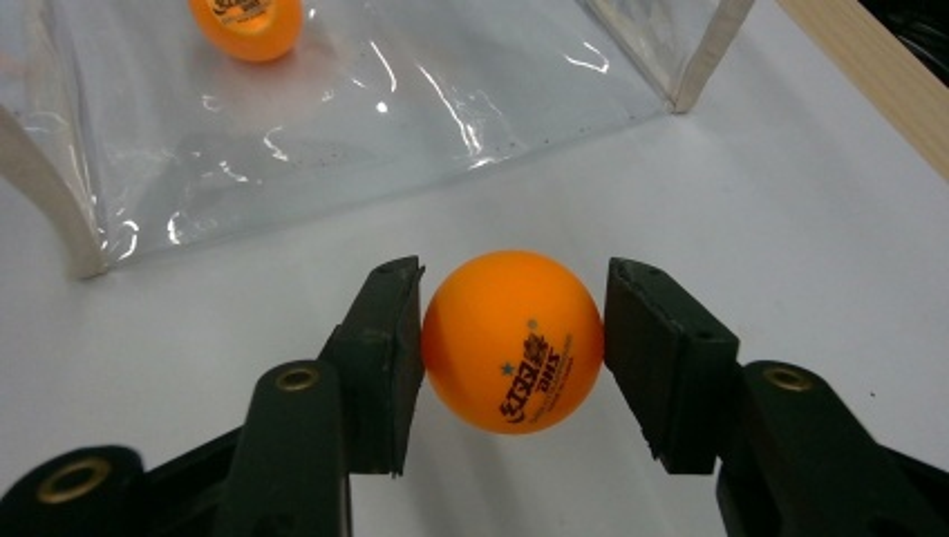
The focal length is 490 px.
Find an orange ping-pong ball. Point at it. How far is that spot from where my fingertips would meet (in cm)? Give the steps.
Where the fingertips would meet: at (512, 296), depth ≈ 11.2 cm
Orange ping-pong ball: at (513, 336), depth ≈ 7.6 cm
Forward = object depth - fingertip depth = 7.6 - 11.2 = -3.6 cm
Right of the fingertips ≈ -0.3 cm
Down from the fingertips ≈ 0.4 cm
Distance = sqrt(forward^2 + right^2 + down^2) = sqrt((-3.6)^2 + (-0.3)^2 + 0.4^2) = 3.6 cm
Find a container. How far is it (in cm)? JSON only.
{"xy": [392, 110], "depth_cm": 19.9}
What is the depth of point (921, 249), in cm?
20.4
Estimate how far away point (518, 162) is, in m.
0.196
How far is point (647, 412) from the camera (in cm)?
7.9
